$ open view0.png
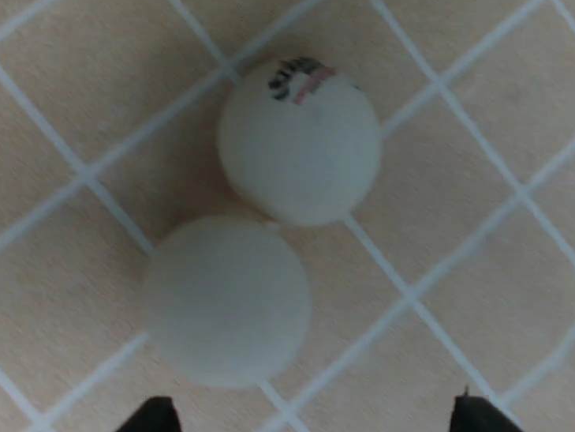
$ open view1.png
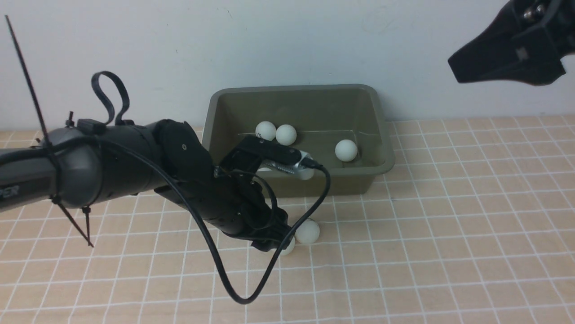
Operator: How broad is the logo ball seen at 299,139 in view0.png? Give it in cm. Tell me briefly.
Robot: Something like 4.0 cm.
